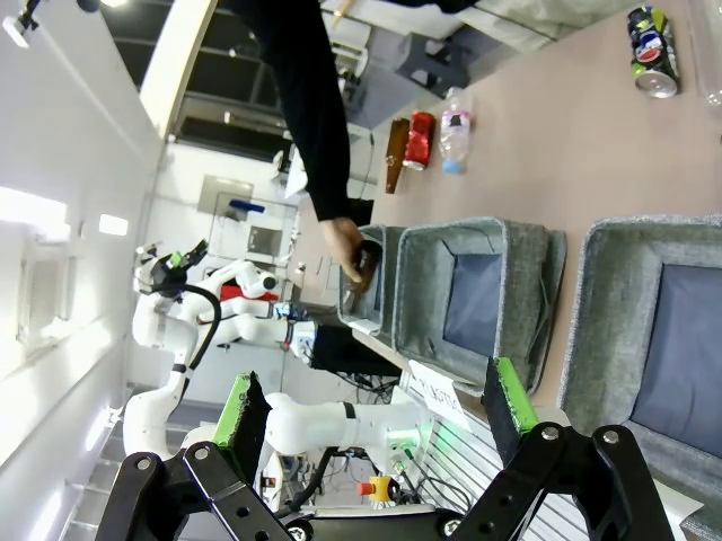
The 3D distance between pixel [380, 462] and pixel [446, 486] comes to 246 mm.
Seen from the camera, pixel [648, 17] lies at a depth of 250 mm.
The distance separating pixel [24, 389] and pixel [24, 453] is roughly 508 mm.
